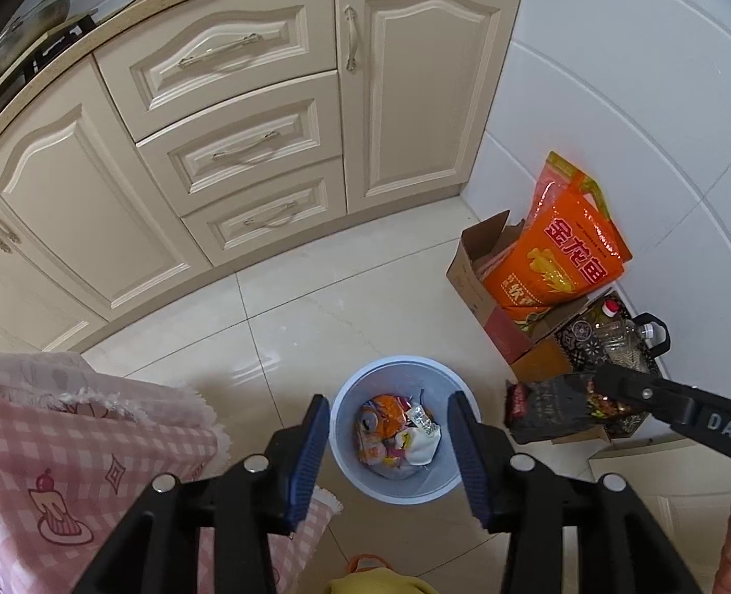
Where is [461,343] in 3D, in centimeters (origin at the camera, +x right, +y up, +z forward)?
(25.2, -12.0, 81.5)

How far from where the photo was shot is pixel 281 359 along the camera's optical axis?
79.8cm

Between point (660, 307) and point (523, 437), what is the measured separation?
0.606 metres

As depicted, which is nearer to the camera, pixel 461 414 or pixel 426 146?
pixel 461 414

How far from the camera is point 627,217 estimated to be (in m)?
0.463

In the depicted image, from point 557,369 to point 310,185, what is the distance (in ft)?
2.260

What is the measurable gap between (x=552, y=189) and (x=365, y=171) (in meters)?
0.454

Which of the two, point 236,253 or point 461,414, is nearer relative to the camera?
point 461,414

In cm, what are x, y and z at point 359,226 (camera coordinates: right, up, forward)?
(-2.0, 22.0, 98.4)

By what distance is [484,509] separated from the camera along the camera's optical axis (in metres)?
0.062

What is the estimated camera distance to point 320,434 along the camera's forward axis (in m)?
0.101

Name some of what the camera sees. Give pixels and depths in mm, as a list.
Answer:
- dark wrapper [550,410]: 130 mm

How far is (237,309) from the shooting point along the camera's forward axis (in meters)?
0.863

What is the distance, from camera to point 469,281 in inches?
29.23

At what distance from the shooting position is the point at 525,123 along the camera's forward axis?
0.622m

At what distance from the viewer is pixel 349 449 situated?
0.551 m

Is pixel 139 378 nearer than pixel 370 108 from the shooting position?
No

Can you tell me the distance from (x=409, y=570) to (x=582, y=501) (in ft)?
2.503
